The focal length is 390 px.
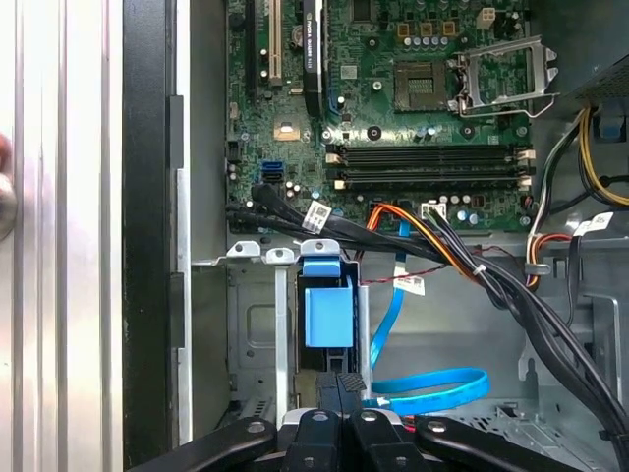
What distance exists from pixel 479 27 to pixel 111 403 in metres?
0.442

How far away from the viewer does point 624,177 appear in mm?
316

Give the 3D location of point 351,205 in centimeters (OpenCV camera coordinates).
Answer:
(3.1, -2.8, 31.3)

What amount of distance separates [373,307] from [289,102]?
0.183m

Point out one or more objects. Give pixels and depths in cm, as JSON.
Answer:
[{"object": "disk", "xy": [326, 313], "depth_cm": 17.2}]

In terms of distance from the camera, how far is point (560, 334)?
224 mm

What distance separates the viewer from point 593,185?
0.281 meters

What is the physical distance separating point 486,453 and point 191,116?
0.532ft

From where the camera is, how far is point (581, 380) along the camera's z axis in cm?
20.0

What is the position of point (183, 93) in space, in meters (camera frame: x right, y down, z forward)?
(-0.056, -0.063, 0.168)

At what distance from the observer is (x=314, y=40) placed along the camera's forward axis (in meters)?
0.249

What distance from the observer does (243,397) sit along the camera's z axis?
0.326m

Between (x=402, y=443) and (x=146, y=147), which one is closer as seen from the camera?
(x=402, y=443)

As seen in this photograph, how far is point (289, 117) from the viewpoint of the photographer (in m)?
0.318

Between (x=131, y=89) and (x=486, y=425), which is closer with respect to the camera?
(x=131, y=89)

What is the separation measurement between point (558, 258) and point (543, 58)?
0.148 meters

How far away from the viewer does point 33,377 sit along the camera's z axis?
33.9cm

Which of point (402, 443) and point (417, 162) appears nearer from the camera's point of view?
point (402, 443)
